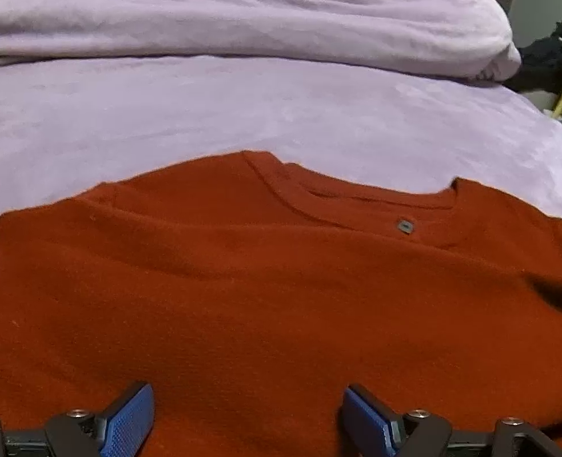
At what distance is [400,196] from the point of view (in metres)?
0.33

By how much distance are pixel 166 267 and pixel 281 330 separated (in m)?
0.06

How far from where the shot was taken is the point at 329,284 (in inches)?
8.09

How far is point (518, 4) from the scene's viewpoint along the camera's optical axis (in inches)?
97.12

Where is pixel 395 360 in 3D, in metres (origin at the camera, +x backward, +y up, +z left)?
(-0.177, -0.056, -0.051)

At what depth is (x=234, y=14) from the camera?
618 millimetres

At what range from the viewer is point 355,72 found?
0.64 meters

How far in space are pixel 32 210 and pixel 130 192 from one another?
6.9 cm

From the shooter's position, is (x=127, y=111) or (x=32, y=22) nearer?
(x=127, y=111)

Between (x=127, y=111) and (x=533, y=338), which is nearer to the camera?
(x=533, y=338)

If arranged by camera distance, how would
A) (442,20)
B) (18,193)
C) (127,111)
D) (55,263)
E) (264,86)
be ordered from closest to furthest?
(55,263), (18,193), (127,111), (264,86), (442,20)

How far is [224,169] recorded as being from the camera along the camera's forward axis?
294mm

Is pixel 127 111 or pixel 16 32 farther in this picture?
pixel 16 32

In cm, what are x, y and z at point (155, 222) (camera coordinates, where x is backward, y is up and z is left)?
(-21.6, 0.4, 6.5)

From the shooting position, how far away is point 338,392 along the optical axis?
0.521ft

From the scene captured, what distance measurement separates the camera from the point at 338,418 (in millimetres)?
150

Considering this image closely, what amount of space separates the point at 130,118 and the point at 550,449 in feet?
1.38

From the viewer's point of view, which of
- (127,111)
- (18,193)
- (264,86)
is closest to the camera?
(18,193)

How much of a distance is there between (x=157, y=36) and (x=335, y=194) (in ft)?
1.47

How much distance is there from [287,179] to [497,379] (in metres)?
0.19

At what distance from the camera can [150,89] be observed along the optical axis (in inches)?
18.70

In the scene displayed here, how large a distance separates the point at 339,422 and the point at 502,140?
0.51 metres

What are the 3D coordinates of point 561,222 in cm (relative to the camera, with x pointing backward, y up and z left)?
(-34.0, 1.6, -26.4)
